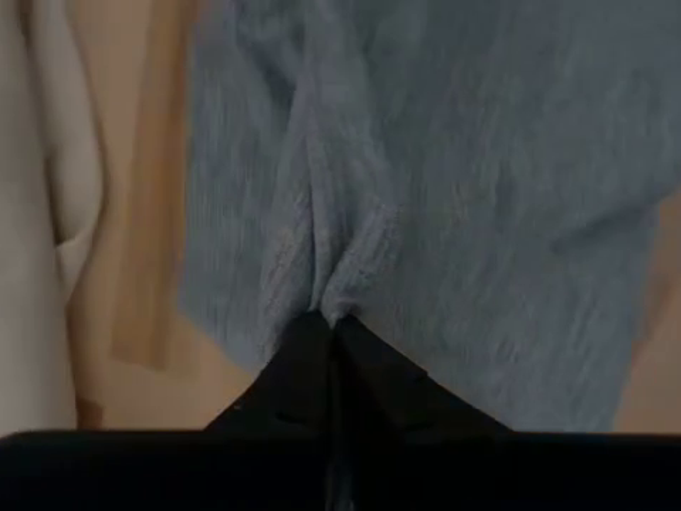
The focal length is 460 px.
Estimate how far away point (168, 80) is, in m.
0.193
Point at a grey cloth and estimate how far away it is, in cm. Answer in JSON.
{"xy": [447, 144], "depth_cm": 17.1}
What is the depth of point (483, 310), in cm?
18.5
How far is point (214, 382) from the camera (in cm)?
23.1
